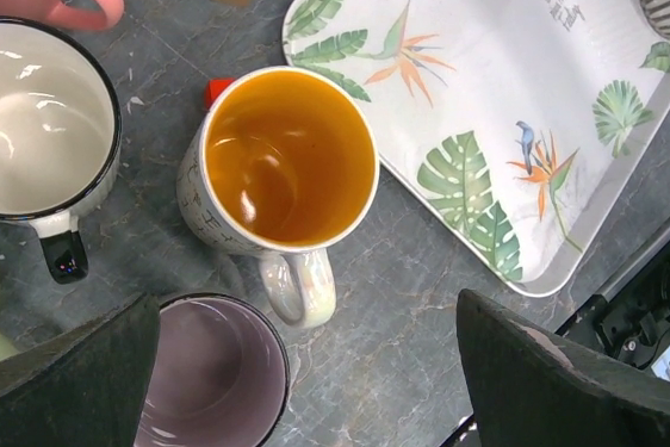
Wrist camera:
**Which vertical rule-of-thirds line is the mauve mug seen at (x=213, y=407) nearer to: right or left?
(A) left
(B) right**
A

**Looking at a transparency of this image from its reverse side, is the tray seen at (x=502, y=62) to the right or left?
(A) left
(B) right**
A

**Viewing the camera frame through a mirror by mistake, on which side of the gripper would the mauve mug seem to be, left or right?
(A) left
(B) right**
B

